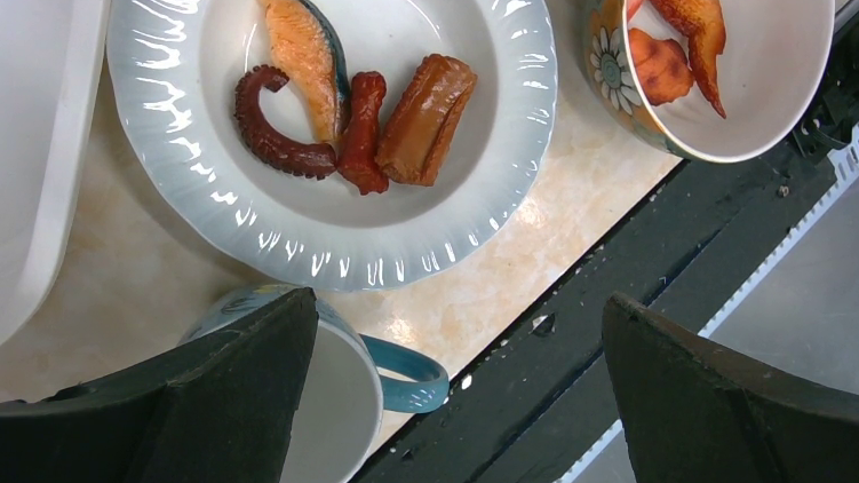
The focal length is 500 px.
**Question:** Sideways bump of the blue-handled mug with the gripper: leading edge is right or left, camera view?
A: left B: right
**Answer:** A

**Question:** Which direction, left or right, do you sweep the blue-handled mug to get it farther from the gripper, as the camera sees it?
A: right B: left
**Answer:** B

